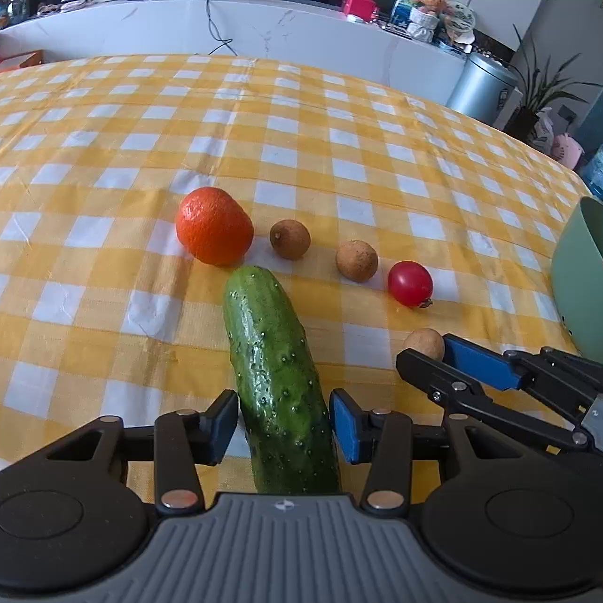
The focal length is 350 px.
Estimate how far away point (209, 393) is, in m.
0.17
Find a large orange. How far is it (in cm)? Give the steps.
Pixel: (215, 230)
Opposite edges: (189, 251), (237, 203)
Apparent span = sqrt((237 - 189)**2 + (251 - 203)**2) = 68 px
Real span ~ 3.9 cm
Depth = focal length * real span / apparent span = 350 * 3.9 / 68 = 20.1 cm
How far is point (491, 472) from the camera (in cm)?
6.1
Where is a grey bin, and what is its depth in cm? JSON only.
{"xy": [484, 88], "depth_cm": 111.2}
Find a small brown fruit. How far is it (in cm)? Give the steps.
Pixel: (288, 236)
Opposite edges: (281, 220), (299, 258)
Apparent span = sqrt((299 - 281)**2 + (258 - 220)**2) = 42 px
Real span ~ 2.6 cm
Depth = focal length * real span / apparent span = 350 * 2.6 / 42 = 21.7 cm
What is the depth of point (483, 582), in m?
0.04
